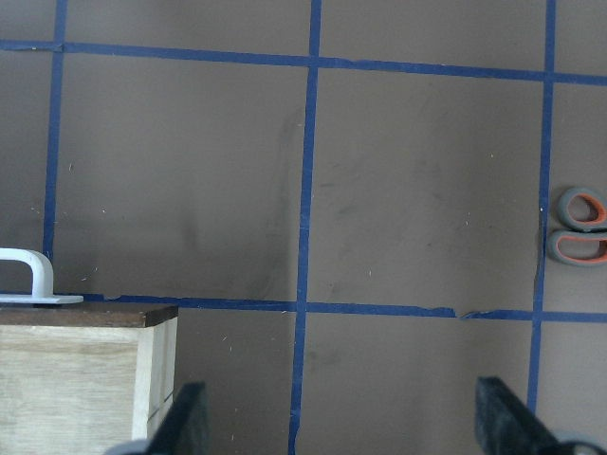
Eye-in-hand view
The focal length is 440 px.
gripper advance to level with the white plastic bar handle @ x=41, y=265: 0.122 m
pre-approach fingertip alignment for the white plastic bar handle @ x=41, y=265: 0.182 m to the left; 0.021 m up
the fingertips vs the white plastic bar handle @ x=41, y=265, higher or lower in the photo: lower
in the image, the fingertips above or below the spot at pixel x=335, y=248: below
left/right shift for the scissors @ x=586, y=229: 0.264 m to the right
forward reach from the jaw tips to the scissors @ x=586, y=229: 0.282 m
